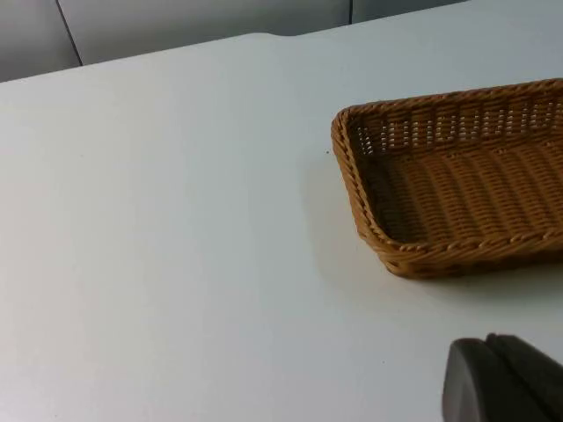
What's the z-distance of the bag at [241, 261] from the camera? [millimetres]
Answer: I can't see the bag here.
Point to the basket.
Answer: [357, 189]
